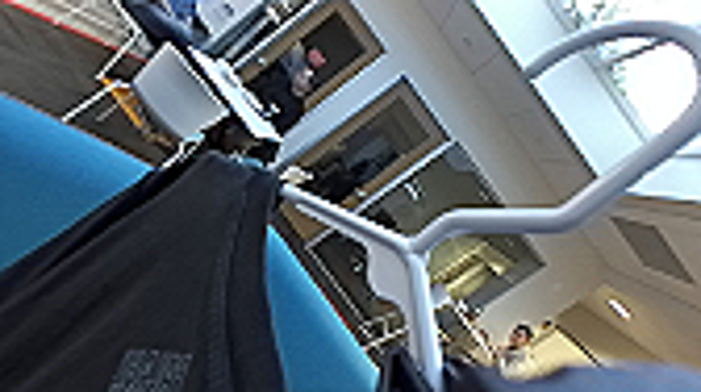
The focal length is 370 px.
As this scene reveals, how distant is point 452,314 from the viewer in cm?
382.9

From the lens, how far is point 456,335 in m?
3.82
